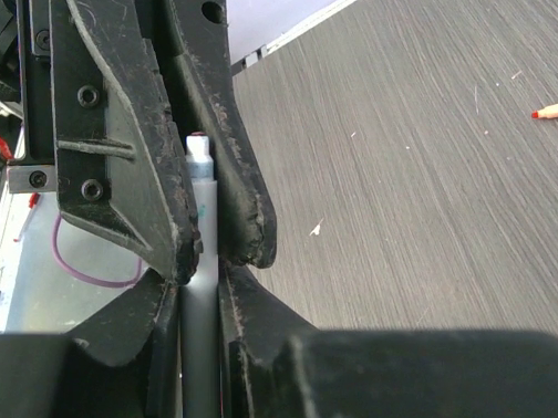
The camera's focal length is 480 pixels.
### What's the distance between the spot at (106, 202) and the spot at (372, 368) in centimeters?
12.2

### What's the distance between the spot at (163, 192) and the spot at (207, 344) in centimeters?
3.5

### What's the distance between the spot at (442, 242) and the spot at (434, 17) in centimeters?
28.8

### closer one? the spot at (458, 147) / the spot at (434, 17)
spot at (458, 147)

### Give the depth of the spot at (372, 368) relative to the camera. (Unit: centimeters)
3.4

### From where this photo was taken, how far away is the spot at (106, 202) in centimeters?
14.1

